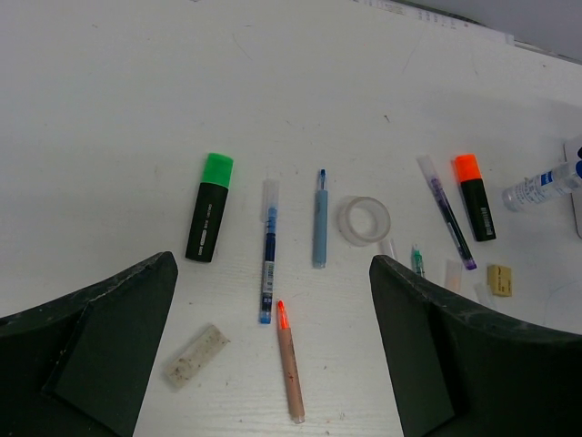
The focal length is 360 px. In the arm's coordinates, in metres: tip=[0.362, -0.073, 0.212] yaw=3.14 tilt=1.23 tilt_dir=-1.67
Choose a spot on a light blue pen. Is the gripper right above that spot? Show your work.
Light blue pen: pixel (320, 236)
Going straight down, the gripper lands at: (221, 307)
Error right in the picture ≈ 0.093 m
Error up in the picture ≈ 0.072 m
Picture right, in the arm's axes = (cos(yaw), sin(yaw)) = (cos(3.14), sin(3.14)) = (-1.000, 0.002)
Picture up, in the arm's axes = (-sin(yaw), cos(yaw)) = (-0.002, -1.000)
Move = error right · picture right + error up · picture up = 0.093 · (-1.000, 0.002) + 0.072 · (-0.002, -1.000) = (-0.093, -0.072) m
Target = tip + move = (0.362, -0.073) + (-0.093, -0.072) = (0.269, -0.145) m
Distance to move = √((-0.093)² + (-0.072)²) = 0.118 m
Lined up (within 0.02 m)? 0.118 ≥ 0.02, so no
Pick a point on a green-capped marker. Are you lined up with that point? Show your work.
Green-capped marker: pixel (213, 190)
Going straight down, the gripper lands at: (221, 307)
Error right in the picture ≈ -0.017 m
Error up in the picture ≈ 0.105 m
Picture right, in the arm's axes = (cos(yaw), sin(yaw)) = (cos(3.14), sin(3.14)) = (-1.000, 0.002)
Picture up, in the arm's axes = (-sin(yaw), cos(yaw)) = (-0.002, -1.000)
Move = error right · picture right + error up · picture up = -0.017 · (-1.000, 0.002) + 0.105 · (-0.002, -1.000) = (0.017, -0.105) m
Target = tip + move = (0.362, -0.073) + (0.017, -0.105) = (0.379, -0.178) m
Distance to move = √(0.017² + (-0.105)²) = 0.106 m
Lined up (within 0.02 m)? 0.106 ≥ 0.02, so no
